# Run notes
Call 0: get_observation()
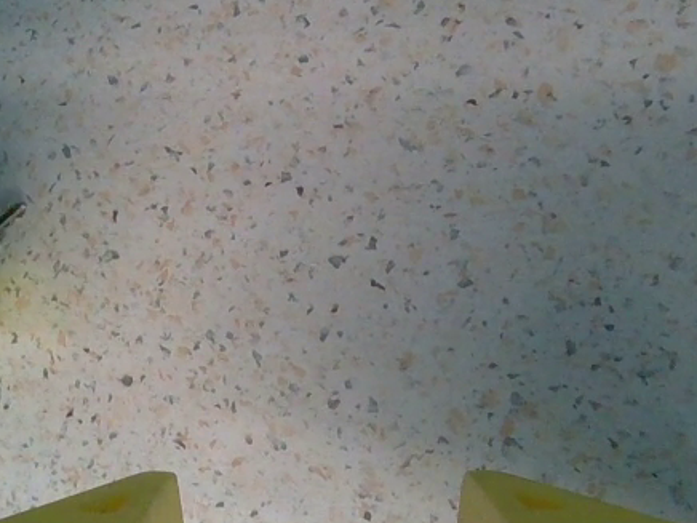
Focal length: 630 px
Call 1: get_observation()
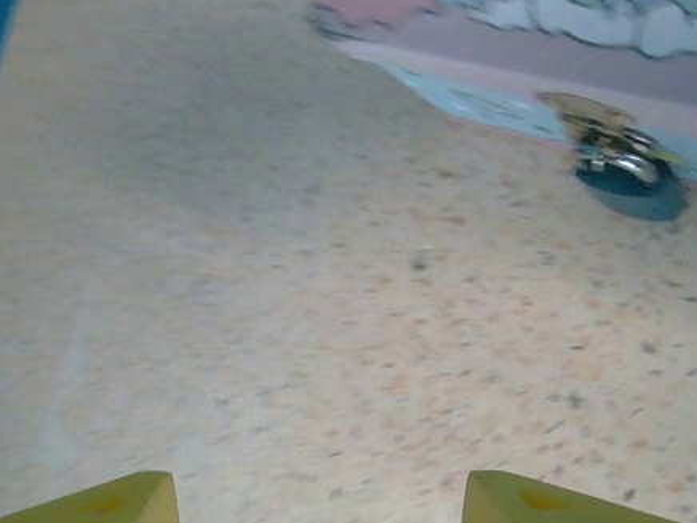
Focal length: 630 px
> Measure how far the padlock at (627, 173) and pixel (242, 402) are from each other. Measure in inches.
Roughly 7.2 inches.
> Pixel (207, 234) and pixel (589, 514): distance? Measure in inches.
Close to 10.2 inches.
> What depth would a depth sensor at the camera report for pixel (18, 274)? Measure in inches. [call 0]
7.5 inches.
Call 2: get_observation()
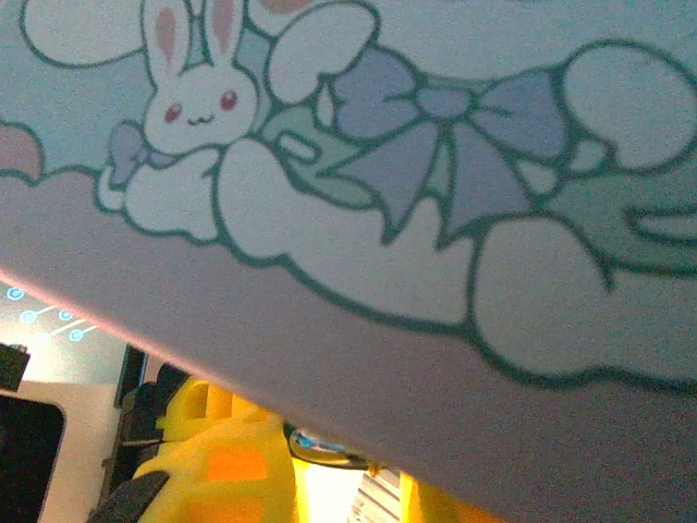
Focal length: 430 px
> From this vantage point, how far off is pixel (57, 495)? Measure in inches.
About 5.0 inches from the camera.
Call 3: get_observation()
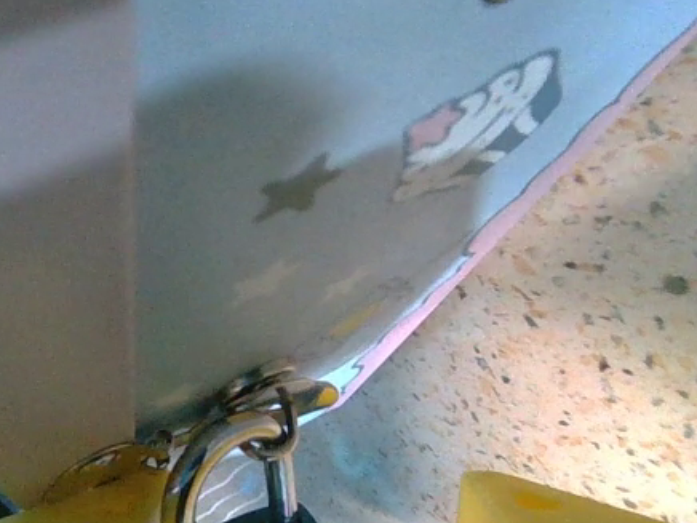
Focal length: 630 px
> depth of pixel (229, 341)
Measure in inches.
Roughly 3.1 inches.
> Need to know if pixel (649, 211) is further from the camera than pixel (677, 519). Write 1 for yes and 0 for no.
0
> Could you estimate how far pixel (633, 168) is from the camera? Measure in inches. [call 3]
Close to 3.6 inches.
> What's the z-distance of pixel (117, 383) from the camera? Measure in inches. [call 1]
Somewhere near 13.1 inches.
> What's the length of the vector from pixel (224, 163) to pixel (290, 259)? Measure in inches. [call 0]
Roughly 1.3 inches in a straight line.
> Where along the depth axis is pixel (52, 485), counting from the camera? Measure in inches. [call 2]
The camera is 5.0 inches from pixel (52, 485).
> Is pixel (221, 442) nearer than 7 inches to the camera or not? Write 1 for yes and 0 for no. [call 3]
1
